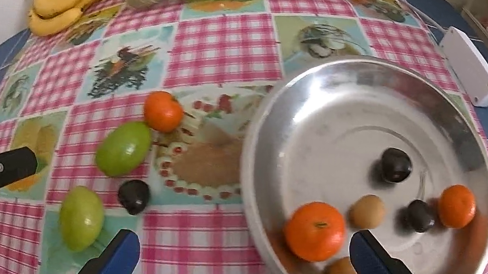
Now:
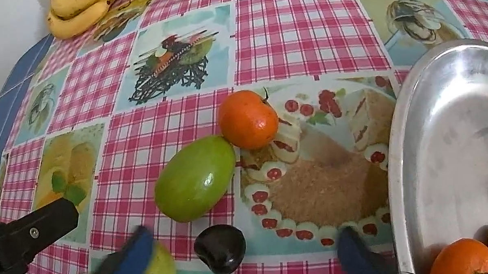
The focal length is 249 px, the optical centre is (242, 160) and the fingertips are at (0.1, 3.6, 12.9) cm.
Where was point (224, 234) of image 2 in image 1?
[135, 185]
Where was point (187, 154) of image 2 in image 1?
[119, 132]
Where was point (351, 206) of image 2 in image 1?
[229, 174]
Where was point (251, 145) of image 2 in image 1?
[161, 128]
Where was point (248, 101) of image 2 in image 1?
[160, 97]
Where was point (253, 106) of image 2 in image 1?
[163, 101]
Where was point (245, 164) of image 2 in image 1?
[159, 143]
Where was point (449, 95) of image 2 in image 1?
[327, 99]
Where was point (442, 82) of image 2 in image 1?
[318, 89]
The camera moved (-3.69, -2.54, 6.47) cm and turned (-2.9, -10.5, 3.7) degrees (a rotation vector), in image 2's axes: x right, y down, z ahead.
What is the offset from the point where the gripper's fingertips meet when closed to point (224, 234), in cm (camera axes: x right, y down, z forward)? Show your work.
In image 1: (135, 185)
Lens distortion: small
Corrected for the turn = (135, 185) rotated by (2.9, 10.5, -3.7) degrees = (187, 176)
Shift in y = 176 - 234 = -58 px
Pixels from centre = 176 - 160 = 16 px
Depth = (focal length * move down - pixels from centre * move ahead) / shift = (249 * (-2.54) - 16 * 6.47) / (-58) = (-632.46 - 103.52) / (-58) = -735.98 / (-58) = 12.7 cm
Right of the camera ~ -1.0 cm
Down from the camera ~ 3.9 cm
Offset = (right, down, depth) - fingertips = (-1.0, 3.9, 12.7) - (0.1, 3.6, 12.9) = (-1.1, 0.3, -0.2) cm
Between the fingers? yes
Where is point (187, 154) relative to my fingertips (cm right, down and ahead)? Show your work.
In image 1: (119, 132)
Lens distortion: too large to triangulate
Estimated depth ~ 13.5 cm
Right of the camera = (x - centre x) * depth / focal length = (187 - 242) * 13.5 / 249 = -3.0 cm
Down from the camera = (y - centre y) * depth / focal length = (154 - 160) * 13.5 / 249 = -0.3 cm
Offset = (right, down, depth) - fingertips = (-3.0, -0.3, 13.5) - (0.1, 3.6, 12.9) = (-3.1, -3.9, 0.6) cm
Between the fingers? no
